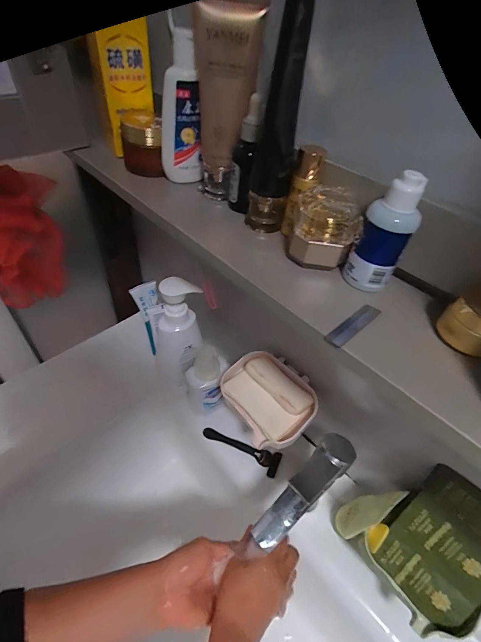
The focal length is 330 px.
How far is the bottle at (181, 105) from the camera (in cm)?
33.4
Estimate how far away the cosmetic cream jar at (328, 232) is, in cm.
27.7
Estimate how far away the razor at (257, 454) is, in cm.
55.0
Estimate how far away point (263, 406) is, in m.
0.432
